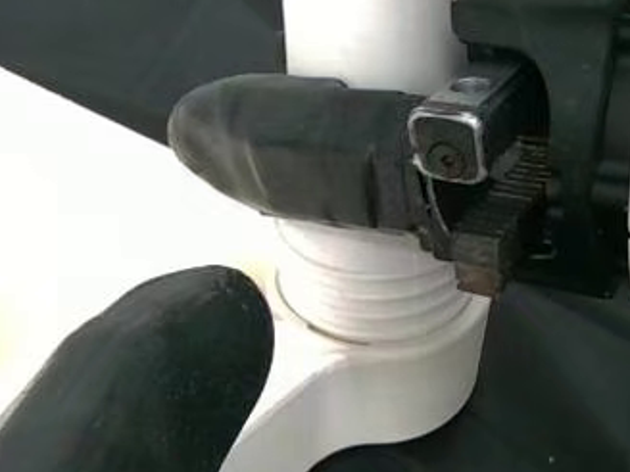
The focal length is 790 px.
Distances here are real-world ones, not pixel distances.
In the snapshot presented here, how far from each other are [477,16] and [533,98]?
16 mm

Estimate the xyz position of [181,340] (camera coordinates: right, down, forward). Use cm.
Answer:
(-1.3, 1.1, 8.1)

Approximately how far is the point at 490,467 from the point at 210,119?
13.7 centimetres

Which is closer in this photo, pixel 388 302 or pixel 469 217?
pixel 469 217

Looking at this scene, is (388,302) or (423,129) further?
(388,302)

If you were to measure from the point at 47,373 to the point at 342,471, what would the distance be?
0.551 ft

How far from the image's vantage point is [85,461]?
6.4cm

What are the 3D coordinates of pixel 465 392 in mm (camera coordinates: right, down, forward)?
(44, 46, 223)

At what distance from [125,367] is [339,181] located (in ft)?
0.222

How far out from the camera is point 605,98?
0.107 meters

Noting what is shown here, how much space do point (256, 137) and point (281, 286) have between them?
0.219ft

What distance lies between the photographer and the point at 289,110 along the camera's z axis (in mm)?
142

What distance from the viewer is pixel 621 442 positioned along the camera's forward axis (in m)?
0.224

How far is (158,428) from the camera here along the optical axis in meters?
0.073

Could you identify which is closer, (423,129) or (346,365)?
(423,129)

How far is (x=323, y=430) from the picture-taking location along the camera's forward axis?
0.690 feet

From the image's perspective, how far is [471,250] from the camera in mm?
119

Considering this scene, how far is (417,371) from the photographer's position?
0.203 metres

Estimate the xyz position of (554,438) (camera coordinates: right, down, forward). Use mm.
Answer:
(73, 62, 229)

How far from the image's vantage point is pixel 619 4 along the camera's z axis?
10.6cm
